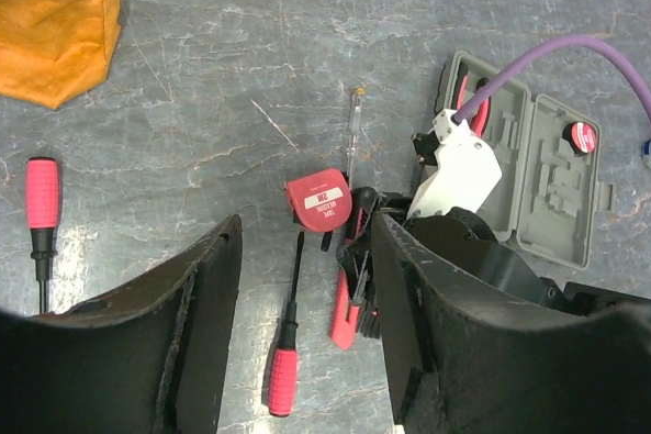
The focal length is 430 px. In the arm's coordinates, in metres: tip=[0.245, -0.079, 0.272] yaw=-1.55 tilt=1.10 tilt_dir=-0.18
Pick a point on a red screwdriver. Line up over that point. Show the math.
Red screwdriver: pixel (284, 368)
Going straight down, the gripper lands at: (202, 246)
Gap right in the picture ≈ 0.074 m
Gap up in the picture ≈ -0.107 m
Picture right, in the arm's axes = (cos(yaw), sin(yaw)) = (cos(-1.55), sin(-1.55)) = (0.021, -1.000)
Picture up, in the arm's axes = (-sin(yaw), cos(yaw)) = (1.000, 0.021)
Move = gap right · picture right + gap up · picture up = 0.074 · (0.021, -1.000) + (-0.107) · (1.000, 0.021) = (-0.105, -0.076) m
Goal = tip + move = (0.245, -0.079) + (-0.105, -0.076) = (0.140, -0.155) m
Distance to move = √((-0.105)² + (-0.076)²) = 0.130 m
Already lined up (within 0.02 m)? 0.130 ≥ 0.02, so no
